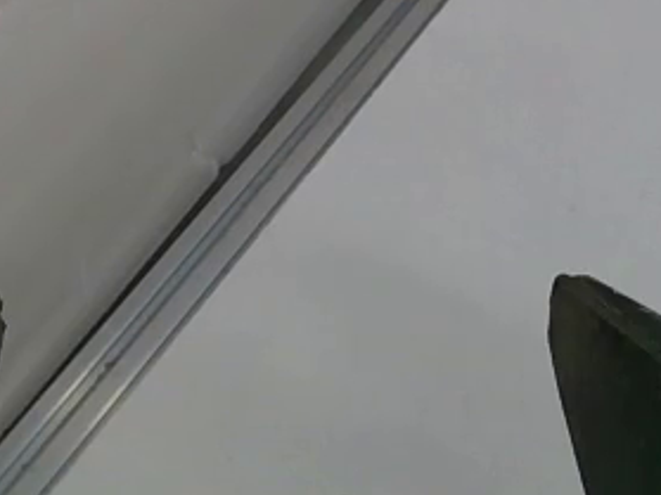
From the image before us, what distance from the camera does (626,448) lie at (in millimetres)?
118

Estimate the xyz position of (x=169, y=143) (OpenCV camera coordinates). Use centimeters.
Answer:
(-7.5, -4.9, 42.7)

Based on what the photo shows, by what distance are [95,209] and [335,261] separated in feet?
0.378

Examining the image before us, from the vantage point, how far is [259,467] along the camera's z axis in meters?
0.305

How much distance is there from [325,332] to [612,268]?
0.103 meters

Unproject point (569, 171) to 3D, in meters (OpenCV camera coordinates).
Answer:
(0.092, -0.030, 0.359)

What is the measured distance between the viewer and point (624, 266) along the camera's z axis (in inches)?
12.99

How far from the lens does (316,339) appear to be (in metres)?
0.331

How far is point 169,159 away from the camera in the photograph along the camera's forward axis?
0.430 m

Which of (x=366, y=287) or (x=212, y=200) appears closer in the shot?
(x=366, y=287)

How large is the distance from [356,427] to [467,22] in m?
0.205

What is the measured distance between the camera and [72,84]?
35.8cm

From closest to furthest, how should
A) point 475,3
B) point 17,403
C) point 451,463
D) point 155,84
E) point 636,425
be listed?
point 636,425, point 451,463, point 17,403, point 155,84, point 475,3

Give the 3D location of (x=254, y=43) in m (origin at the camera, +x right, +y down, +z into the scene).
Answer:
(-0.038, -0.102, 0.459)

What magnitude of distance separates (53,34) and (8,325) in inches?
4.71

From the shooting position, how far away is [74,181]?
0.380 meters

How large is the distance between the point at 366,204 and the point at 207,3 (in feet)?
0.415

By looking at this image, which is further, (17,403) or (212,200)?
(212,200)

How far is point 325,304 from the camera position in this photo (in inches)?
13.38

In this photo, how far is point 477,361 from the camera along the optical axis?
0.317 m

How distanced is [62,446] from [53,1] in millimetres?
160

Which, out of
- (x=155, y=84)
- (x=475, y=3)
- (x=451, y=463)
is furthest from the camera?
(x=475, y=3)

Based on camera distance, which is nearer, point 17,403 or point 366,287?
point 366,287
